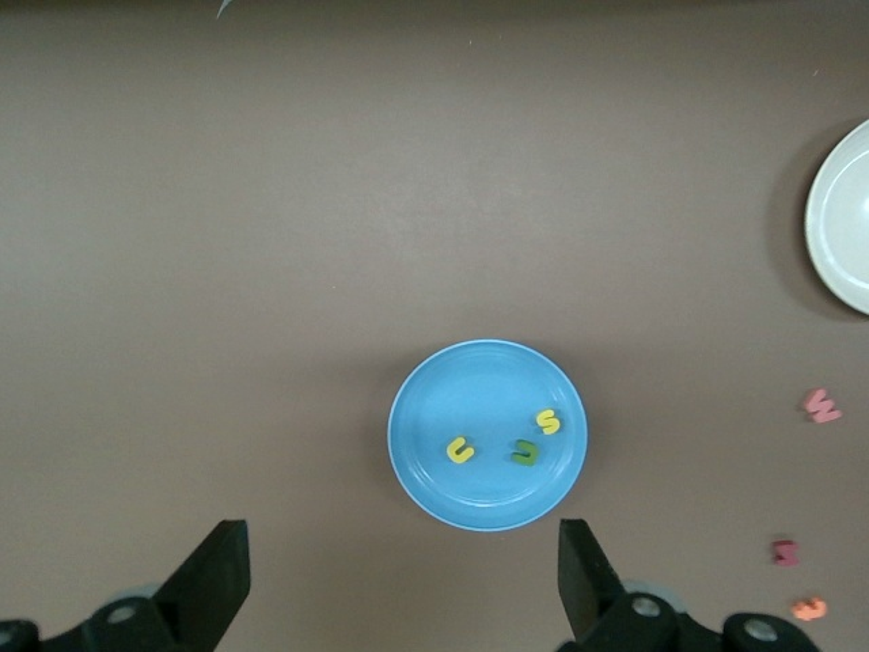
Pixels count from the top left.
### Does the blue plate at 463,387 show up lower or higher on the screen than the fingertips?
Higher

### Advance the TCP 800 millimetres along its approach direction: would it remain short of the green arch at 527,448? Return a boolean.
False

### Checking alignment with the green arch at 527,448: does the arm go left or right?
right

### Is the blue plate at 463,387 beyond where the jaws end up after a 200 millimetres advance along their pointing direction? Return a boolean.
True

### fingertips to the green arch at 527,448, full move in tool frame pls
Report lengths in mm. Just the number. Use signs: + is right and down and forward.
[100, 89, 366]

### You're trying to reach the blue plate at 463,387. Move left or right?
right

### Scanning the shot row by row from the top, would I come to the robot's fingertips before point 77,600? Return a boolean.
True

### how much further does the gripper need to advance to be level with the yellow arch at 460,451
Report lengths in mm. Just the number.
370

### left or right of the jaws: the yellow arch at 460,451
right

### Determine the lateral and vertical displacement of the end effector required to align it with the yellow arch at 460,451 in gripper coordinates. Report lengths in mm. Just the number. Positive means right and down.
[33, 93]

